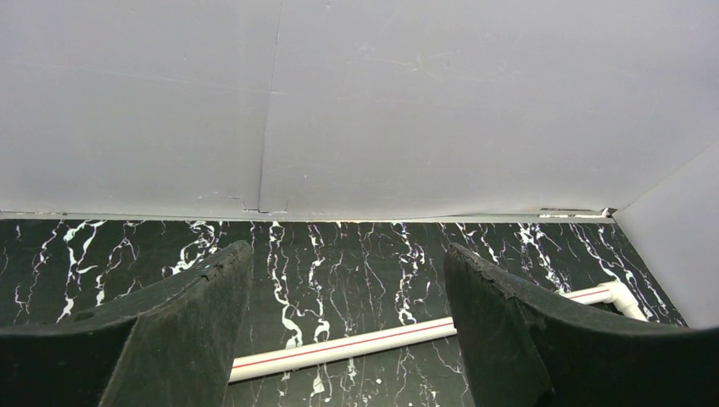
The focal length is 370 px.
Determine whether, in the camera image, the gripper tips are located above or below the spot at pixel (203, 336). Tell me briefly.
The gripper tips appear above the spot at pixel (203, 336) in the camera image.

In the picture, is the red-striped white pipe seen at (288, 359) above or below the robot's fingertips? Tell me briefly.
The red-striped white pipe seen at (288, 359) appears below the robot's fingertips in the picture.

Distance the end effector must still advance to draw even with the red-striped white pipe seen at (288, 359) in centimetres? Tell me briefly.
6.0 cm or so.

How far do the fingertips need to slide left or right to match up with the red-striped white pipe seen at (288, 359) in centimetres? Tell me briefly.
I'd say 7.6 cm to the left.

